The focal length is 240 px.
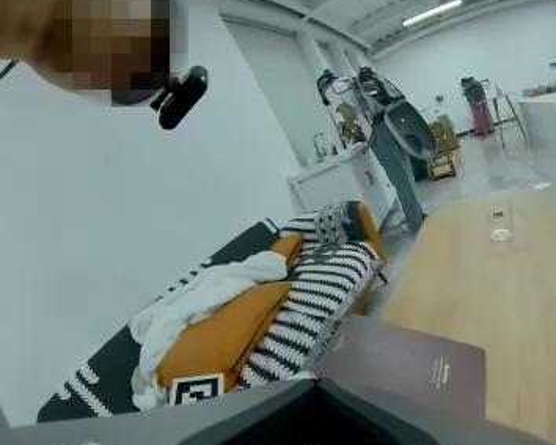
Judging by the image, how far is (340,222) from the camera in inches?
45.82

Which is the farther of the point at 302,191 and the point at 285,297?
the point at 302,191

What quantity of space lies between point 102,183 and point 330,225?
109.1 cm

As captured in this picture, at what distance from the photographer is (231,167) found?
4.911ft

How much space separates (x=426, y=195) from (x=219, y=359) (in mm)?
2395

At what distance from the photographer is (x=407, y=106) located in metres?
1.41

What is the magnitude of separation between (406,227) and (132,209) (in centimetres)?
182.8

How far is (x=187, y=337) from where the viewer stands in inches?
30.25

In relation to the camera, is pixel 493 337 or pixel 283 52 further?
pixel 283 52

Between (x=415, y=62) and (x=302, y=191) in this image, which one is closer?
(x=302, y=191)

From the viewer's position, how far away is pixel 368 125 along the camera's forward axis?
1.57m

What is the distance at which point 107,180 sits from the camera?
0.99 meters

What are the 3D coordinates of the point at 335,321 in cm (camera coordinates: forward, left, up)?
(72.2, -18.6, -32.6)

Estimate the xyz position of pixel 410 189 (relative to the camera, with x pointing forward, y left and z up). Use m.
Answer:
(1.518, -0.917, 0.258)

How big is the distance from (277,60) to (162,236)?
2.34 metres

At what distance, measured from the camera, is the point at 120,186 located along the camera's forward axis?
1.02m

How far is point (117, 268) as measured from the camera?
0.92 m
